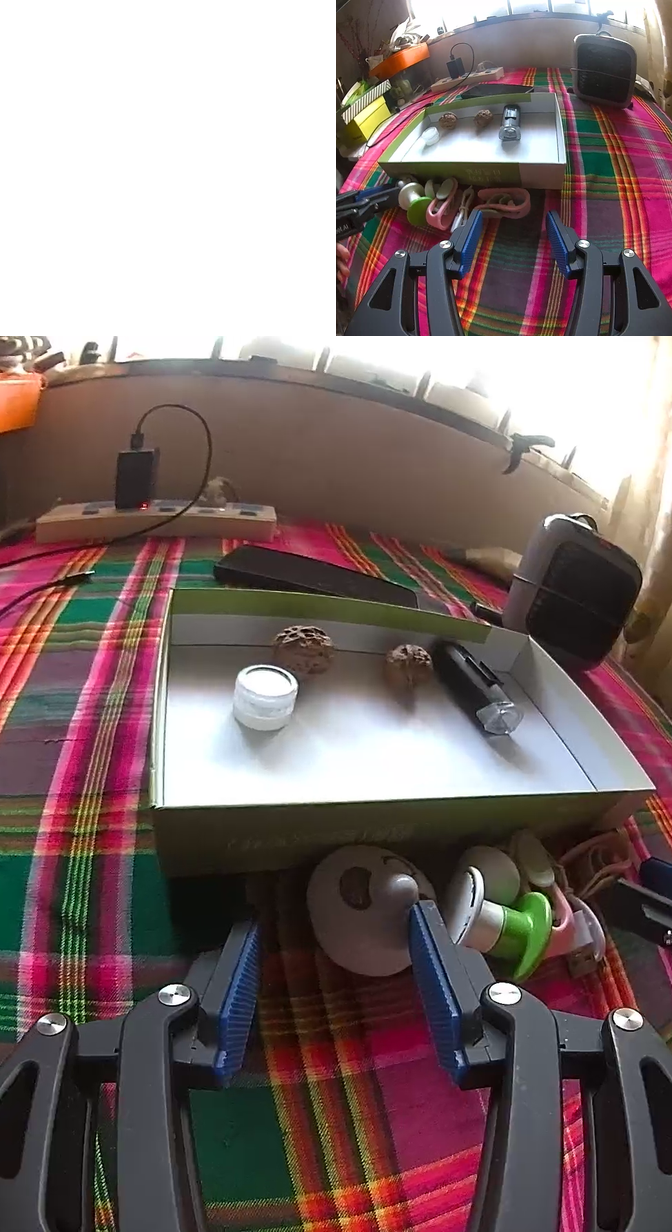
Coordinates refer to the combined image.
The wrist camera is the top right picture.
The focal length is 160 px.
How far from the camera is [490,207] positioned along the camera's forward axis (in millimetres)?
127

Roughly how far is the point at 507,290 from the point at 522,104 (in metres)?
0.24

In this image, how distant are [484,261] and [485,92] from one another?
1.040 feet

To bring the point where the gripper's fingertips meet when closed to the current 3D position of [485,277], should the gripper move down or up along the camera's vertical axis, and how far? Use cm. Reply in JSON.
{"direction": "down", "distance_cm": 4.4}

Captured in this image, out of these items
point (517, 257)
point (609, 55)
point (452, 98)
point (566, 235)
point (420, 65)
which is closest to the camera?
point (566, 235)

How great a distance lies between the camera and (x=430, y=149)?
22.5cm

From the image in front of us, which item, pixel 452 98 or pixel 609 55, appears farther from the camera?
pixel 452 98

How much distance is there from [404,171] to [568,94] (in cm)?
30.9

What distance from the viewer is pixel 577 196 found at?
0.13 meters

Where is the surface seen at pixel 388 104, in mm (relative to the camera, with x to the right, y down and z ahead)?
(-490, -267, 500)

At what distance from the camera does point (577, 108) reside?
237mm

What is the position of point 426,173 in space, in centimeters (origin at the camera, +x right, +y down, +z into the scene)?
(-8.6, 0.6, 16.2)

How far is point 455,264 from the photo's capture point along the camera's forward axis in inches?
2.60

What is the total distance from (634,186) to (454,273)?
0.572 feet

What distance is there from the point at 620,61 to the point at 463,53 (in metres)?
0.56

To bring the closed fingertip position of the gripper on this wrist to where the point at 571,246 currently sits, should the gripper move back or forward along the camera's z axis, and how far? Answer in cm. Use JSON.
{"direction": "back", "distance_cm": 5.7}

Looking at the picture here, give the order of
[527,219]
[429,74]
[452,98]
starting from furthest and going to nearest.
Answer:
[429,74] > [452,98] > [527,219]

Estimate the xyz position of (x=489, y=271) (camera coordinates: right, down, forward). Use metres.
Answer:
(-0.013, 0.081, 0.105)

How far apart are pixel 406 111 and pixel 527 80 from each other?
37.8 cm

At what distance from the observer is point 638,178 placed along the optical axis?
0.420 feet

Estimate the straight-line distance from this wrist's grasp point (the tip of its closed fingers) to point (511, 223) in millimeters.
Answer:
7

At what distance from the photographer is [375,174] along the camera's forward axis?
0.747 ft

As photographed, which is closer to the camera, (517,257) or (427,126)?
(517,257)

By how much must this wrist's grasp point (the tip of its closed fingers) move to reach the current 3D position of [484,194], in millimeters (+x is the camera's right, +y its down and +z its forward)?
(-25, -17, 13)

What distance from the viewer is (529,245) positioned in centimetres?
11.4

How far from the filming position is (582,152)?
0.556 ft
